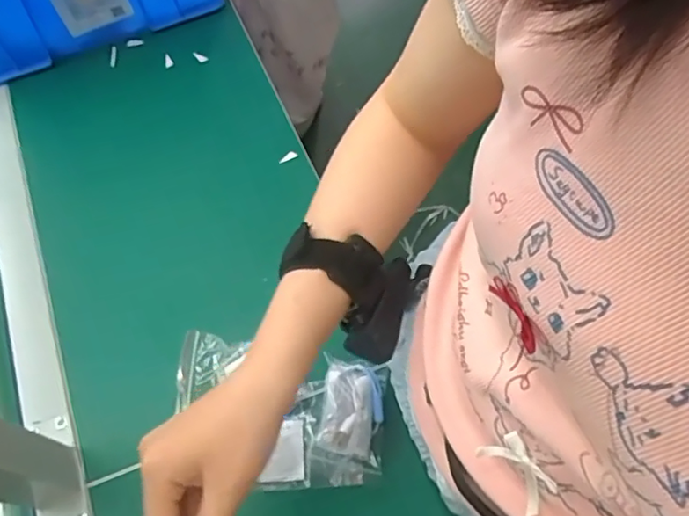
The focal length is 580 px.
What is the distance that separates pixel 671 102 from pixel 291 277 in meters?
0.232

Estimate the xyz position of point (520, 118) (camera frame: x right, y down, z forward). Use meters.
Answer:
(0.066, -0.053, 0.220)

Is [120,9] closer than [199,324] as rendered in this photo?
Yes

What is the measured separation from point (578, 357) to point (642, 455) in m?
0.037

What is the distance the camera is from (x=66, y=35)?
671mm

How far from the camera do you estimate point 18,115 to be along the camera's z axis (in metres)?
0.679

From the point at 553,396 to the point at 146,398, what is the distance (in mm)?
724

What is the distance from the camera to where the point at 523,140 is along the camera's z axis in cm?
22.1

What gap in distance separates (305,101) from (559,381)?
1159mm

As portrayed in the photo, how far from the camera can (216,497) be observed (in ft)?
0.954

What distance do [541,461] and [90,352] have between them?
2.240 feet

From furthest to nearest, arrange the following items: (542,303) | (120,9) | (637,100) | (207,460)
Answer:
(120,9), (207,460), (542,303), (637,100)

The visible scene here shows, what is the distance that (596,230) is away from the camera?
0.201m

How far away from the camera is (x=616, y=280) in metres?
0.198

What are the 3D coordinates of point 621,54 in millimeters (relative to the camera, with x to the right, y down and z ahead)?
(81, -60, 170)

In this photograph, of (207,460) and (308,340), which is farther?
(308,340)

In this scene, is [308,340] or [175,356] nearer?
[308,340]

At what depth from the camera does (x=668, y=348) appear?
0.611 feet

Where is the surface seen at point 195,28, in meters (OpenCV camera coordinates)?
(-0.195, -0.300, 0.742)

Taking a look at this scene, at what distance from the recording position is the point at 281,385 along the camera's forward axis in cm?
32.1

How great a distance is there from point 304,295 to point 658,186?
0.680 feet

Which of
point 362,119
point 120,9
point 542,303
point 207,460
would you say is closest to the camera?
point 542,303

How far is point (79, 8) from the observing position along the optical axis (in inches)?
25.70
